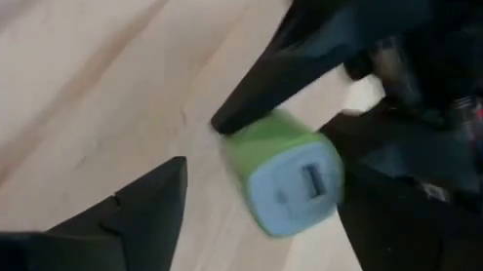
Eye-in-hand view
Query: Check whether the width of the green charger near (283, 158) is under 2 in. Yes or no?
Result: yes
